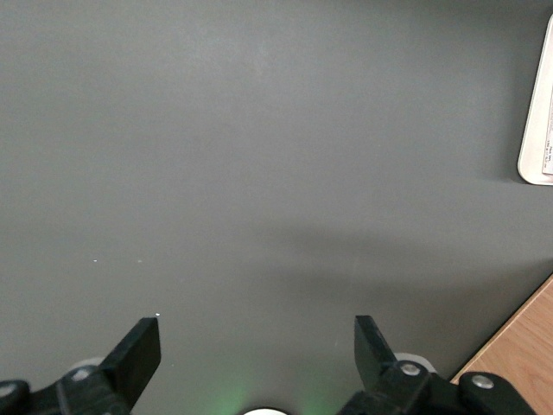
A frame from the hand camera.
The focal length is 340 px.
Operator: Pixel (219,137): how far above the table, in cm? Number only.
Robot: 0.0
